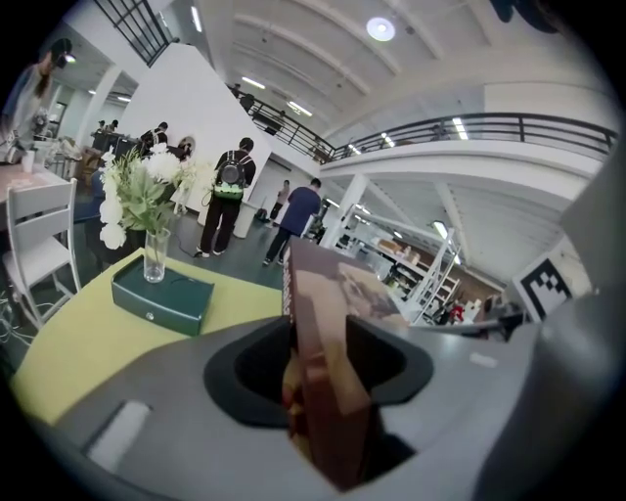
How far back from the lens is the book located at (328, 342)? Tell me briefly. Answer: 0.3 ft, roughly.
What's the 3D distance the book located at (328, 342) to the point at (240, 124)? Tell me briefly. Answer: Somewhere around 12.4 ft.
I need to know which of the point at (305, 112) and the point at (273, 140) is farther from the camera. Tell me briefly. Answer: I think the point at (305, 112).
